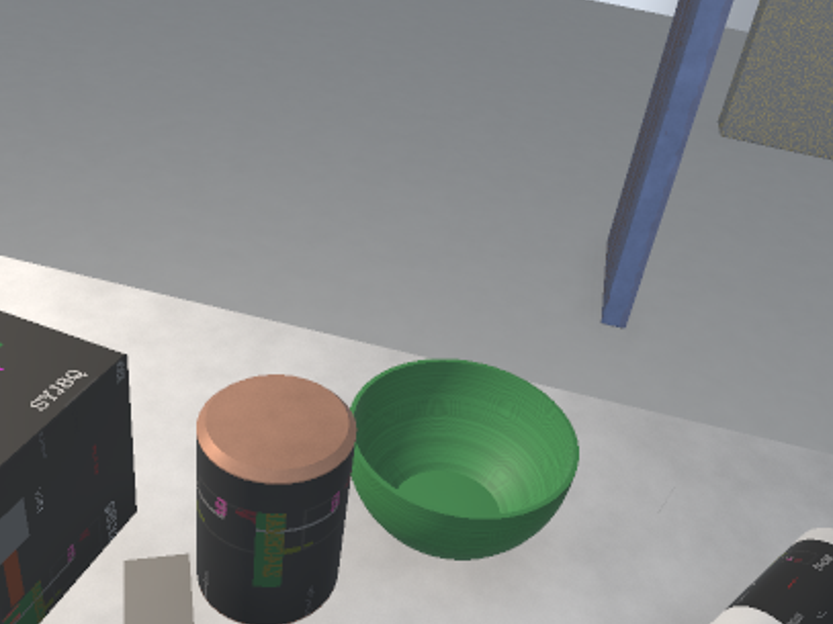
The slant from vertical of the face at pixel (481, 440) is 36°.
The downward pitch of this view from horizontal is 34°.
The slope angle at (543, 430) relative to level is 80°.
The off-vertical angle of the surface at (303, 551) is 0°.
